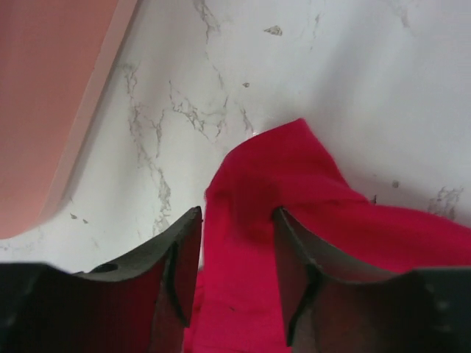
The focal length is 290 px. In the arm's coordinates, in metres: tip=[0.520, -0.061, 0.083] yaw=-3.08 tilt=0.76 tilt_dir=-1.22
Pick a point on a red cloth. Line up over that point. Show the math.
Red cloth: at (282, 167)
Spot straight below the gripper: (249, 200)
Offset right in the picture ≈ 0.018 m
Offset up in the picture ≈ 0.019 m
Picture right, in the arm's axes = (cos(yaw), sin(yaw)) = (cos(-3.08), sin(-3.08)) = (-0.998, -0.062)
Picture up, in the arm's axes = (-sin(yaw), cos(yaw)) = (0.062, -0.998)
Move = offset right · picture right + offset up · picture up = 0.018 · (-0.998, -0.062) + 0.019 · (0.062, -0.998) = (-0.017, -0.020) m
New position = tip + move = (0.520, -0.061) + (-0.017, -0.020) = (0.503, -0.081) m
Length of the move = √((-0.017)² + (-0.020)²) = 0.026 m
Lined up already (within 0.02 m)? 0.026 ≥ 0.02, so no
